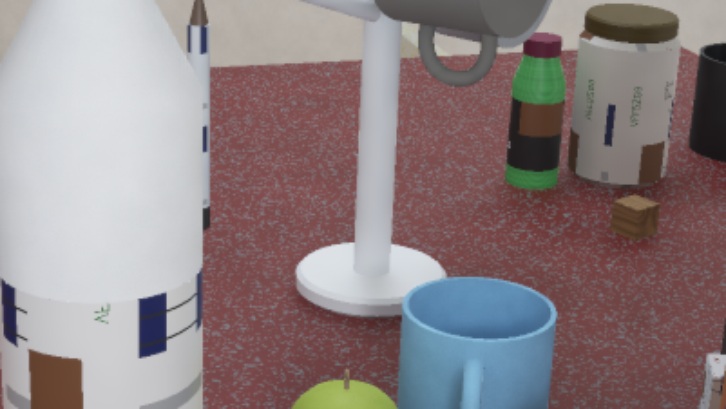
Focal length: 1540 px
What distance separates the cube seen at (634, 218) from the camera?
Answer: 113 cm from the camera.
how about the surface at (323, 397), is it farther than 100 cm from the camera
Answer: Nope
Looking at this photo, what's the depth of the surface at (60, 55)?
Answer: Looks like 60 cm.
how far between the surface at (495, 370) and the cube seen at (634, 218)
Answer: I get 36 cm.
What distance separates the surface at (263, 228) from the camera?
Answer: It's roughly 112 cm from the lens.
